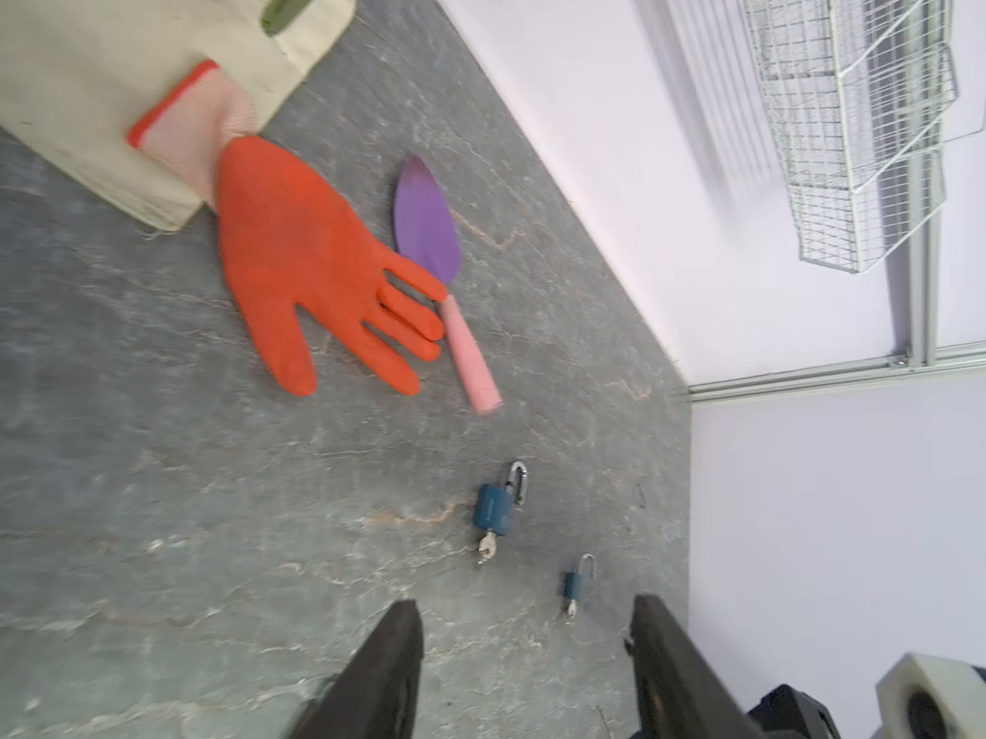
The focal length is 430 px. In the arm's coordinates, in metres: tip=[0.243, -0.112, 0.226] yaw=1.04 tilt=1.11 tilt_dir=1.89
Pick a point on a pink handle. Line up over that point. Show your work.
Pink handle: pixel (469, 362)
Going straight down, the gripper lands at: (171, 563)
Error right in the picture: about 0.176 m
Error up in the picture: about 0.136 m
Picture right, in the arm's axes = (cos(yaw), sin(yaw)) = (cos(1.04), sin(1.04)) = (0.506, 0.862)
Picture up, in the arm's axes = (-sin(yaw), cos(yaw)) = (-0.862, 0.506)
Move = error right * picture right + error up * picture up = 0.176 * (0.506, 0.862) + 0.136 * (-0.862, 0.506) = (-0.028, 0.221) m
Target = tip + move = (0.243, -0.112) + (-0.028, 0.221) = (0.215, 0.109) m
Length of the move = sqrt((-0.028)^2 + 0.221^2) = 0.223 m
Already lined up (within 0.02 m)? 0.223 >= 0.02, so no
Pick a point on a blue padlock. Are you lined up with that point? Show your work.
Blue padlock: pixel (500, 499)
Going straight down, the gripper lands at: (171, 563)
Error right in the picture: about 0.233 m
Error up in the picture: about 0.031 m
Picture right, in the arm's axes = (cos(yaw), sin(yaw)) = (cos(1.04), sin(1.04)) = (0.506, 0.862)
Picture up, in the arm's axes = (-sin(yaw), cos(yaw)) = (-0.862, 0.506)
Move = error right * picture right + error up * picture up = 0.233 * (0.506, 0.862) + 0.031 * (-0.862, 0.506) = (0.091, 0.217) m
Target = tip + move = (0.243, -0.112) + (0.091, 0.217) = (0.334, 0.105) m
Length of the move = sqrt(0.091^2 + 0.217^2) = 0.235 m
Lined up (within 0.02 m)? 0.235 >= 0.02, so no
